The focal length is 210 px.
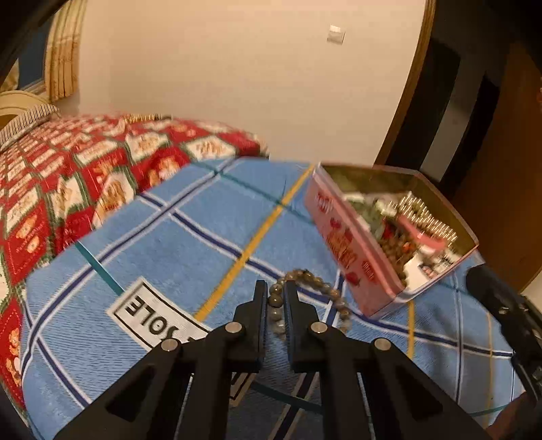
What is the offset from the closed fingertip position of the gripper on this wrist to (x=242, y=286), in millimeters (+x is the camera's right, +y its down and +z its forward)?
(-21, 2, 12)

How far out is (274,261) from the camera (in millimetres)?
163

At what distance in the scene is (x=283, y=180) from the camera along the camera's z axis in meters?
0.24

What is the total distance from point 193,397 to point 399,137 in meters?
3.00

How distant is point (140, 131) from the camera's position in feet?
1.01

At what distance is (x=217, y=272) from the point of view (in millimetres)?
143

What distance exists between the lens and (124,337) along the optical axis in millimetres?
90

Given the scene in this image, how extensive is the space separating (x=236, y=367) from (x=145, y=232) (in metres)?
0.13

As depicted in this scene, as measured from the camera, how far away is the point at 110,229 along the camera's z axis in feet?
0.43

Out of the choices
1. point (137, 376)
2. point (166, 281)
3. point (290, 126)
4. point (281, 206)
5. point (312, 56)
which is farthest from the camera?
point (290, 126)

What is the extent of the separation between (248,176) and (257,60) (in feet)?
3.84

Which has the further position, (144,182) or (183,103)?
(183,103)

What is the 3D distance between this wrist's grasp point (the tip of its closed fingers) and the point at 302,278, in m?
0.03

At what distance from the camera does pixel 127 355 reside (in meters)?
0.08

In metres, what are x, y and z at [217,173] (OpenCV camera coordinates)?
(-0.060, -0.065, 0.213)

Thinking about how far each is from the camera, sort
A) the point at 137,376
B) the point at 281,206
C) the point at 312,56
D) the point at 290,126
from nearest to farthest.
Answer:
the point at 137,376
the point at 281,206
the point at 312,56
the point at 290,126

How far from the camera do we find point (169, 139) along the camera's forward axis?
292 mm

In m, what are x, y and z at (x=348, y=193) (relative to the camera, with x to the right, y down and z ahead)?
(0.095, -0.051, 0.248)

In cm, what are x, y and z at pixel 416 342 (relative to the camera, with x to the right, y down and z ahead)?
(12.2, 9.3, 12.8)

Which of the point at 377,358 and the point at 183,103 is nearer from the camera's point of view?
the point at 377,358

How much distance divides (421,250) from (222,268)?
0.702 feet

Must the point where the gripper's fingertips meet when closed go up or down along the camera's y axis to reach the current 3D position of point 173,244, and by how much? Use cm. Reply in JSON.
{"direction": "up", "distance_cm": 2.7}

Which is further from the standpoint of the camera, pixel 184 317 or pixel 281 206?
pixel 281 206

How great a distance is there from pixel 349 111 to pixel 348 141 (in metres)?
0.19

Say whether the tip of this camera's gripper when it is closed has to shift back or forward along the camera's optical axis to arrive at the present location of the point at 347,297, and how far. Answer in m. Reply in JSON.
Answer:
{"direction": "forward", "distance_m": 0.024}

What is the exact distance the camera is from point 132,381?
4.3 centimetres

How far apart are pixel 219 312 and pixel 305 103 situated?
48.27 inches
